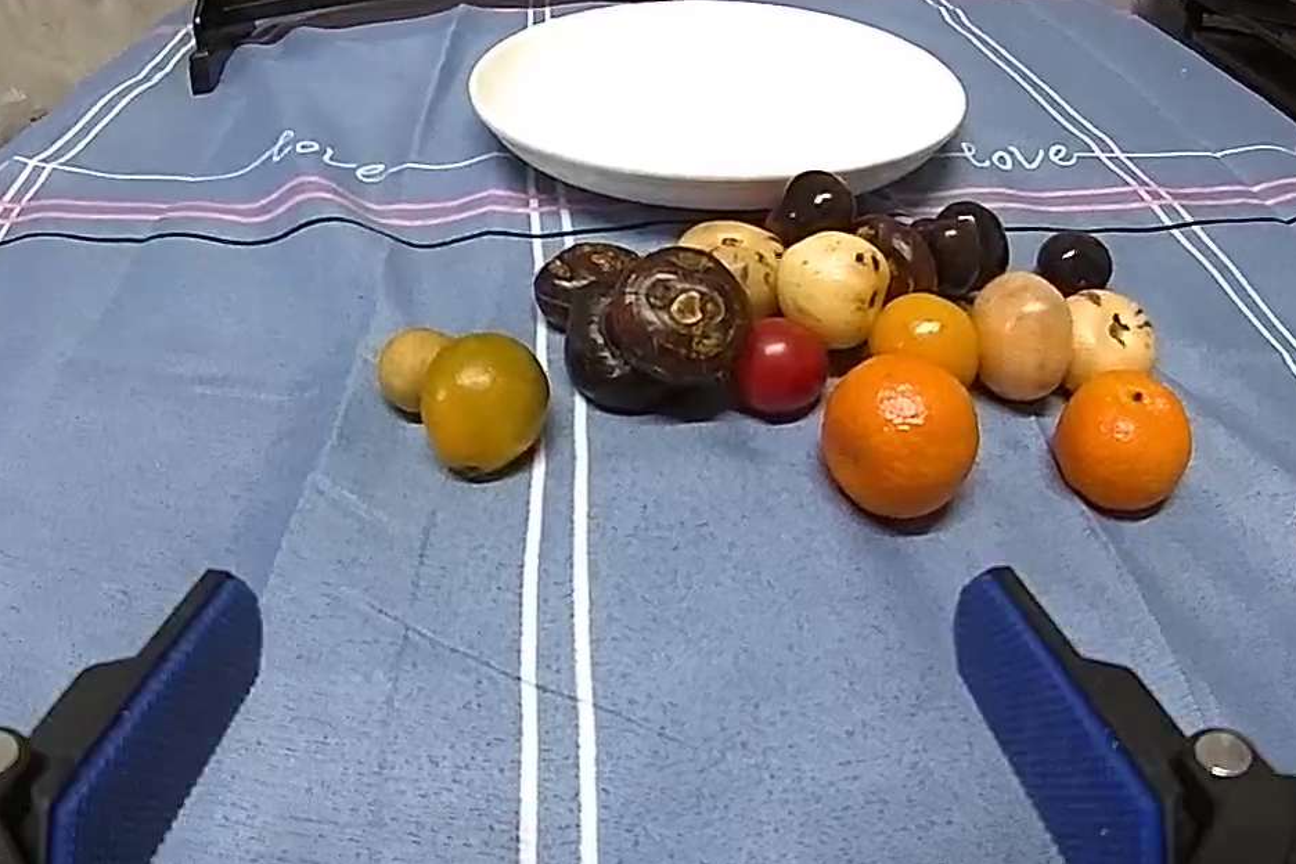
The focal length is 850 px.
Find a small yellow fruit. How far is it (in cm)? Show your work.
Pixel: (407, 369)
Edges: (389, 405), (423, 328)
Apparent span = sqrt((423 - 389)**2 + (405 - 328)**2) = 84 px
Real span ~ 2.7 cm
Distance from the camera = focal length * real span / apparent span = 850 * 2.7 / 84 = 27.3 cm
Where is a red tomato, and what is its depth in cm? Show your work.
Pixel: (778, 369)
Edges: (764, 419), (796, 325)
Apparent span = sqrt((796 - 764)**2 + (419 - 325)**2) = 99 px
Real span ~ 3.1 cm
Distance from the camera = focal length * real span / apparent span = 850 * 3.1 / 99 = 26.6 cm
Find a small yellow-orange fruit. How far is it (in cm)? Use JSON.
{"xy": [925, 338], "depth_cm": 25.2}
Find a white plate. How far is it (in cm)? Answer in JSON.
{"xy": [719, 99], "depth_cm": 45.9}
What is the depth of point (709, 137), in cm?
42.2
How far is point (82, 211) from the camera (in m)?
0.385
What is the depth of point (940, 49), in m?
0.521
